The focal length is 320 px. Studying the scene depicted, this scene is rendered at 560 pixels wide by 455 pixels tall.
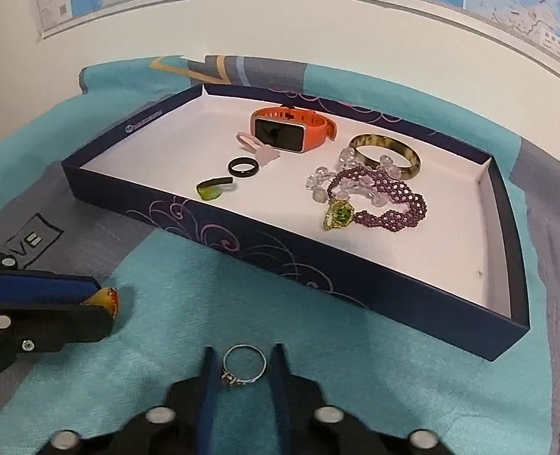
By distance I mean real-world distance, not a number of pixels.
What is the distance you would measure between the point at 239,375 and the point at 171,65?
430 millimetres

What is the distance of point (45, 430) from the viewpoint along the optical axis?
0.272 ft

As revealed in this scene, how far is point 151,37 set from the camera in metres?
0.40

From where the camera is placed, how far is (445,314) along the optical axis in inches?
4.68

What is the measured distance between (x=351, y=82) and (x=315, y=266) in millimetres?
264

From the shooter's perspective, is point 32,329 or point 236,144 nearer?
point 32,329

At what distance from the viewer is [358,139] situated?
259 millimetres

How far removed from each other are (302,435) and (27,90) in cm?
99.6

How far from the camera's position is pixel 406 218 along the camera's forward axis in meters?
0.19

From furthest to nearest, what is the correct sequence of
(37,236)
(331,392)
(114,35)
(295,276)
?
(114,35) > (37,236) > (295,276) > (331,392)

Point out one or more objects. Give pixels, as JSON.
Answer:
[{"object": "thin silver ring", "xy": [244, 365]}]

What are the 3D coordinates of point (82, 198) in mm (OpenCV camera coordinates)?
(-142, -27, 197)

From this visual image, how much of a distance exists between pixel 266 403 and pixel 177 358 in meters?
0.04

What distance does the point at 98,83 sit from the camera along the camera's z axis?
45.4 cm

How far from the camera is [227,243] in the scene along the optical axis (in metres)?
0.16

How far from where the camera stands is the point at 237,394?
10.9 cm

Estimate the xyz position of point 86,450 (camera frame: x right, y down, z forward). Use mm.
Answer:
(-47, 54, 51)

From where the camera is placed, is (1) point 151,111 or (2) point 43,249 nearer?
(2) point 43,249
